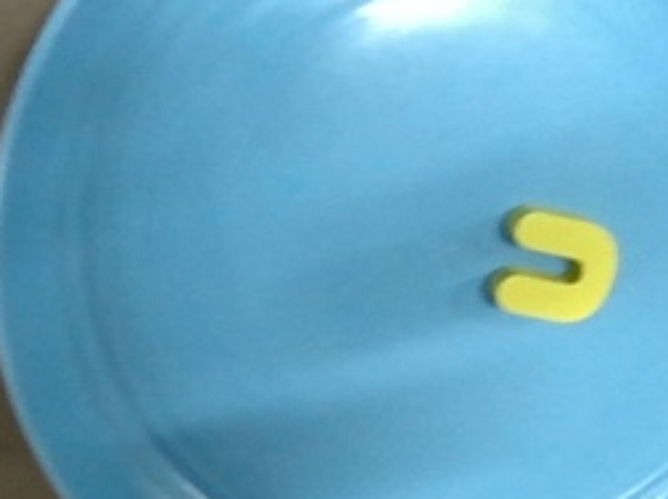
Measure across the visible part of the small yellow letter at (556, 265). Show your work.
Real size ≈ 2.4 cm
Edge pixels: (542, 320), (569, 215)
Apparent size = √((569 − 542)² + (320 − 215)²) = 108 px
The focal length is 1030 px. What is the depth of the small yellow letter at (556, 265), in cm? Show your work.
Distance from the camera = focal length × real size ÷ apparent size = 1030 × 2.4 ÷ 108 = 22.9 cm
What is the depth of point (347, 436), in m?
0.237
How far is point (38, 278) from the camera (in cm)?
21.2
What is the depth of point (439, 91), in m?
0.221
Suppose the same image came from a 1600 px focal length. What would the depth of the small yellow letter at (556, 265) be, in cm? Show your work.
Distance from the camera = focal length × real size ÷ apparent size = 1600 × 2.4 ÷ 108 = 35.6 cm
